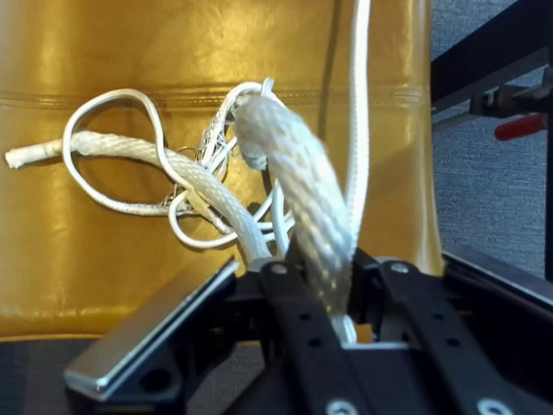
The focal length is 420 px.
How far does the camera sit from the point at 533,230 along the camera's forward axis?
1197mm

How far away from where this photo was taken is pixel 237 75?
0.382m

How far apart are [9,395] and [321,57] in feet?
3.716

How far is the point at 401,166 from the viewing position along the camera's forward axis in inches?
15.60

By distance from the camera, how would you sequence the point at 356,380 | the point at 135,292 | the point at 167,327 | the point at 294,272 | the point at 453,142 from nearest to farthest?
the point at 356,380, the point at 167,327, the point at 294,272, the point at 135,292, the point at 453,142

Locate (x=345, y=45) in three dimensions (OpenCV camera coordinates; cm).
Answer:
(6.3, -14.8, 39.3)

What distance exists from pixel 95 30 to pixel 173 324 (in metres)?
0.355

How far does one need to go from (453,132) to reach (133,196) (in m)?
1.027

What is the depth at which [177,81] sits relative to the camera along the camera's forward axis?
37.6cm

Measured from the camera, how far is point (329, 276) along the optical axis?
143 millimetres

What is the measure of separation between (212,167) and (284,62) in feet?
0.384

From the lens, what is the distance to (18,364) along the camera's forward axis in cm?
102.4

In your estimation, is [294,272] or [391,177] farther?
[391,177]

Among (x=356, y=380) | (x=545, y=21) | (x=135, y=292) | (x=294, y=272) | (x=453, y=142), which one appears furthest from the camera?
(x=453, y=142)

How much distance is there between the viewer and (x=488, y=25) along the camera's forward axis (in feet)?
2.064

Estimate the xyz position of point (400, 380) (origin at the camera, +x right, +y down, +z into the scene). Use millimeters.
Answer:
(25, 35, 88)

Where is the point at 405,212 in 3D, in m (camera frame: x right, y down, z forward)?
(0.116, 0.005, 0.393)

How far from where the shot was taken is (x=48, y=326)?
0.336 meters

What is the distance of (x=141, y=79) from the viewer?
0.373 m

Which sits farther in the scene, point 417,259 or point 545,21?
point 545,21

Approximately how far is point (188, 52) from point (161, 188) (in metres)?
0.126

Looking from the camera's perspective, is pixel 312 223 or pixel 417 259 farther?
pixel 417 259

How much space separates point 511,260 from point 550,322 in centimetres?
122.6
